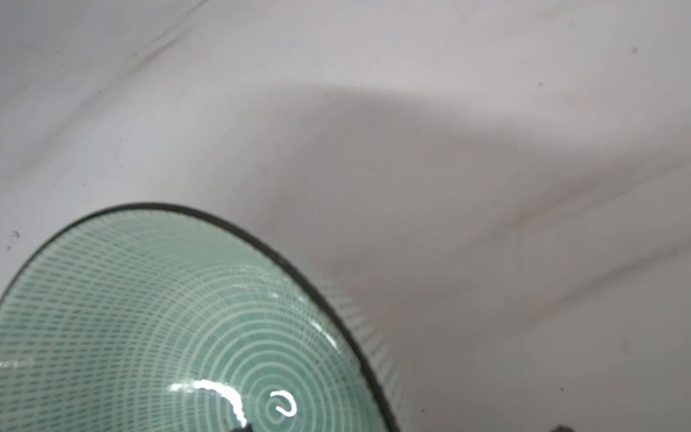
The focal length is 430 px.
[request] Need to know how much deeper the spot at pixel 16,224 is than the spot at pixel 523,175.
[reply] approximately 3.4 in
[request] Camera-to-pale green bowl at pixel 143,377 range?
[reply] approximately 5.3 in
[request] Is the spot at pixel 68,139 more in the foreground than the spot at pixel 629,240? True or false?
[reply] false
[request] how far is it the spot at pixel 532,147 to the pale green bowl at pixel 143,377
[reply] approximately 5.0 in
[request] Looking at this photo, what's the depth of the spot at pixel 324,86?
[reply] approximately 5.3 in
[request] What distance is the spot at pixel 677,314 from the camera at?
[reply] approximately 3.8 in
